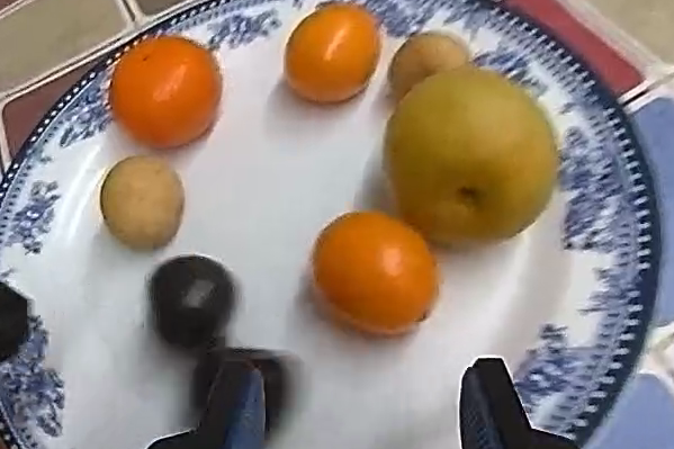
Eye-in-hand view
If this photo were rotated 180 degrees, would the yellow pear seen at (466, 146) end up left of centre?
Yes.
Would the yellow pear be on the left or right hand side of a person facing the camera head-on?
Left.
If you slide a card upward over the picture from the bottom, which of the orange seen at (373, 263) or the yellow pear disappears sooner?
The orange.
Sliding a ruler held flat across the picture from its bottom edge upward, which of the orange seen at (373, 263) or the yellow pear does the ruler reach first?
The orange.
